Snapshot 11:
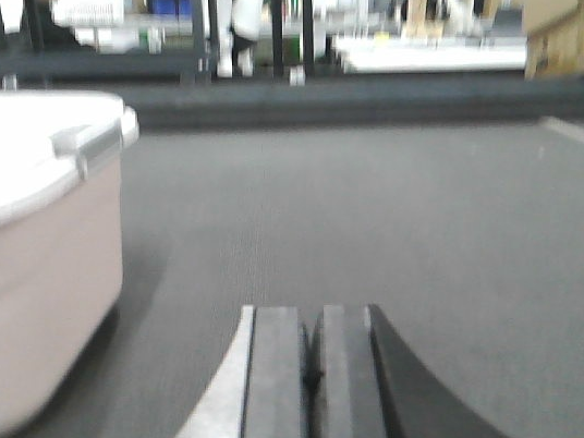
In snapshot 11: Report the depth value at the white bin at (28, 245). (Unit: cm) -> 27.3
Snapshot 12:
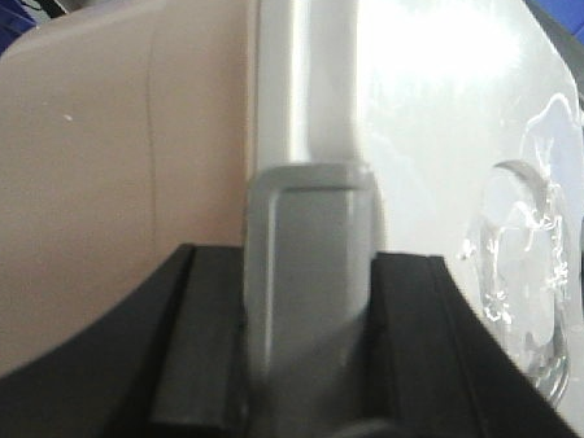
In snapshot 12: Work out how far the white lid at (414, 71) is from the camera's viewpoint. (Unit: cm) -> 14.1
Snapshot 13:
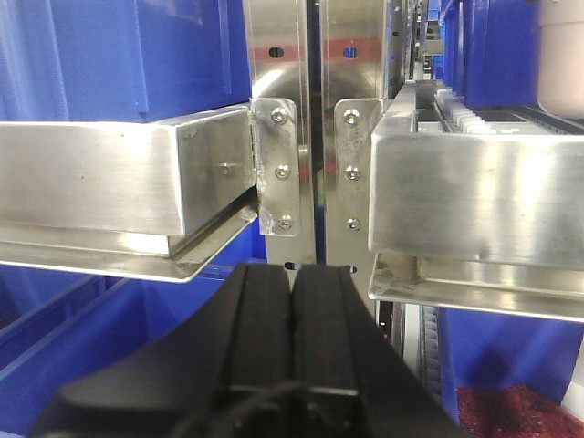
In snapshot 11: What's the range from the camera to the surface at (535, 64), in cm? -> 125.6
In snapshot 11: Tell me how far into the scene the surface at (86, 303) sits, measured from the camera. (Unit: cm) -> 36.3
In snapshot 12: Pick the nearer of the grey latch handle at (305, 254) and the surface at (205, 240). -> grey latch handle at (305, 254)
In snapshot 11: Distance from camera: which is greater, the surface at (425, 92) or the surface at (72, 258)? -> surface at (425, 92)
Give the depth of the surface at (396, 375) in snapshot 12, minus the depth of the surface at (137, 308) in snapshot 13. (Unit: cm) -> -84.6
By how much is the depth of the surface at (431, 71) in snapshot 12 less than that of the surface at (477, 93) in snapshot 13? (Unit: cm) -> 51.1
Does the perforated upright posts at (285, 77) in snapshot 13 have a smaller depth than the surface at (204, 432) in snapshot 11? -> No
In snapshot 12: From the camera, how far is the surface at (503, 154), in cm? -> 19.5
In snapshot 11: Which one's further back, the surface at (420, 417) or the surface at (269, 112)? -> surface at (269, 112)
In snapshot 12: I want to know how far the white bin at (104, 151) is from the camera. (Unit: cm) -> 15.0
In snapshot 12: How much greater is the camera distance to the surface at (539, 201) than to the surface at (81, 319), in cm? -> 6.4
